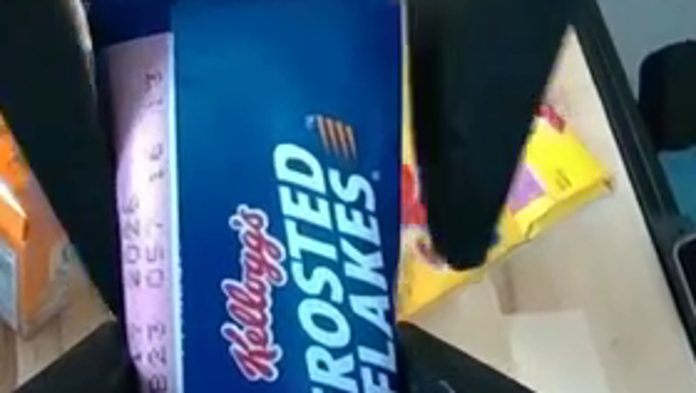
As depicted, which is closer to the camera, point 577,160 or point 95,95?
point 95,95

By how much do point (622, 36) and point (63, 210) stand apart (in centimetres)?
176.0

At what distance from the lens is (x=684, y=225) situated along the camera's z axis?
44.6 centimetres

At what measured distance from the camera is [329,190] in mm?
92

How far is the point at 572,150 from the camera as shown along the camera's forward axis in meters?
0.281

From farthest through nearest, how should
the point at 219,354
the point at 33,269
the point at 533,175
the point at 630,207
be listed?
the point at 630,207 → the point at 533,175 → the point at 33,269 → the point at 219,354

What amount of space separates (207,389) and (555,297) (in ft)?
1.131

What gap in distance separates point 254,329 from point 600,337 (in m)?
0.350

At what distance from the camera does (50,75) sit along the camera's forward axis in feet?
0.281

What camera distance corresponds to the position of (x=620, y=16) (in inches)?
69.02

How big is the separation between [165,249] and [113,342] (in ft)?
0.046

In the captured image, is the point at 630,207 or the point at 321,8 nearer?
the point at 321,8

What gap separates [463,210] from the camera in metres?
0.108

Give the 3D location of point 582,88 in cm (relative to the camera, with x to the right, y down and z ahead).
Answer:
(12.6, -5.9, 47.8)

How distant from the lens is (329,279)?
0.091 meters

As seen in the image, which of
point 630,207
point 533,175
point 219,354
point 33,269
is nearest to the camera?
point 219,354

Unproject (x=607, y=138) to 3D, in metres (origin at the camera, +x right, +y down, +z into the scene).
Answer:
(0.136, -0.031, 0.467)

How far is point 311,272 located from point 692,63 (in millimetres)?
871

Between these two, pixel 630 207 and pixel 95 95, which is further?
pixel 630 207

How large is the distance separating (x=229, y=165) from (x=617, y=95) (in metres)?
0.426

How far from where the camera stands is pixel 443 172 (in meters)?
0.106

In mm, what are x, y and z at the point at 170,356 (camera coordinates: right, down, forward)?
(-20, 18, 88)

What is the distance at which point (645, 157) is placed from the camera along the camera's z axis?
46.8 cm
